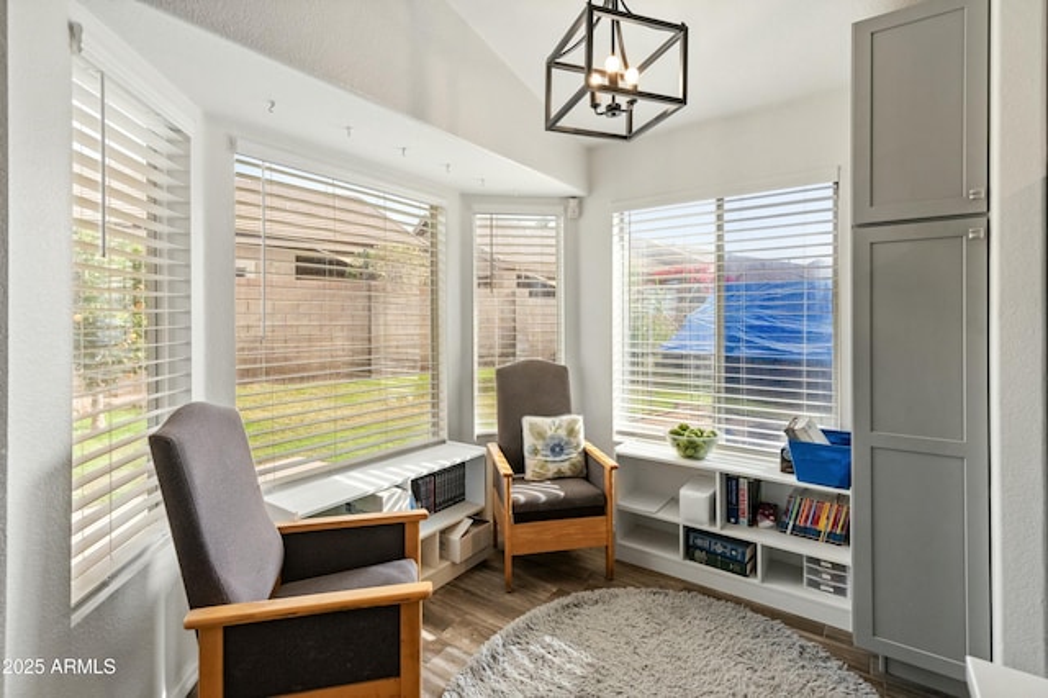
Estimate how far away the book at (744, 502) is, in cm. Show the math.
Endpoints: (743, 477), (744, 525)
Actual size ≈ 26.3 cm
Size in pixels = sqrt((744 - 743)^2 + (525 - 477)^2) = 48 px
Focal length ≈ 480 px
Distance = focal length * actual size / size in pixels = 480 * 26.3 / 48 = 263.0 cm
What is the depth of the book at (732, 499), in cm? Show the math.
Endpoints: (732, 475), (732, 524)
Actual size ≈ 27.1 cm
Size in pixels = 524 - 475 = 49 px
Distance = focal length * actual size / size in pixels = 480 * 27.1 / 49 = 265.5 cm
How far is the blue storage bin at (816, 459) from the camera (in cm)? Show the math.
Endpoints: (791, 458), (851, 458)
Actual size ≈ 29.0 cm
Size in pixels = 851 - 791 = 60 px
Distance = focal length * actual size / size in pixels = 480 * 29.0 / 60 = 232.0 cm
